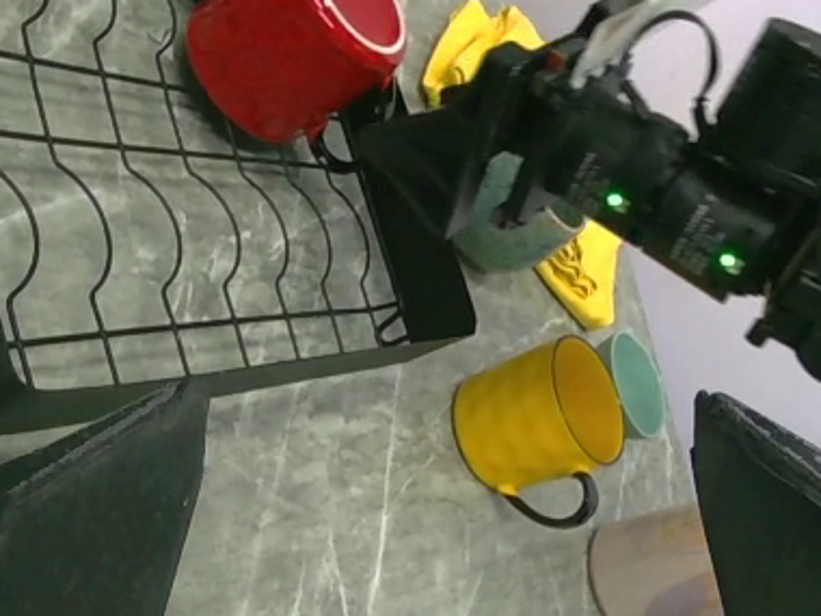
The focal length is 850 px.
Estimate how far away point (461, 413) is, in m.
0.561
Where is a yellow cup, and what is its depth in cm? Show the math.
Pixel: (539, 416)
Opposite edges: (511, 361), (584, 522)
Size in the image = √((584 − 511)² + (522 − 361)²) = 177 px
Actual size ≈ 11.1 cm
Depth = focal length × actual size / size in the image = 850 × 11.1 / 177 = 53.3 cm
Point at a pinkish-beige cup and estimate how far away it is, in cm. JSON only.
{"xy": [657, 571], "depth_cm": 60.6}
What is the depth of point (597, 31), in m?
0.369
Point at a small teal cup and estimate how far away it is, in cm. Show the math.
Pixel: (636, 383)
Opposite edges: (619, 332), (656, 438)
Size in the image = √((656 − 619)² + (438 − 332)²) = 112 px
Actual size ≈ 9.2 cm
Depth = focal length × actual size / size in the image = 850 × 9.2 / 112 = 69.8 cm
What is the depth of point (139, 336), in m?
0.387
